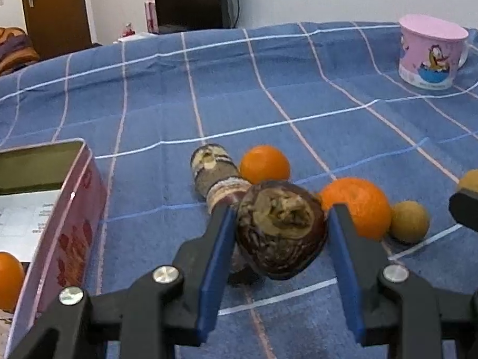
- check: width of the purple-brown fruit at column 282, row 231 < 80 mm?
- yes
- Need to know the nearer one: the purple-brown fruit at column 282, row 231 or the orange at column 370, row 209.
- the purple-brown fruit
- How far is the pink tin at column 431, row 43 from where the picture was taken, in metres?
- about 0.372 m
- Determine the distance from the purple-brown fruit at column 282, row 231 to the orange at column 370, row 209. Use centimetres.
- about 7.9 cm
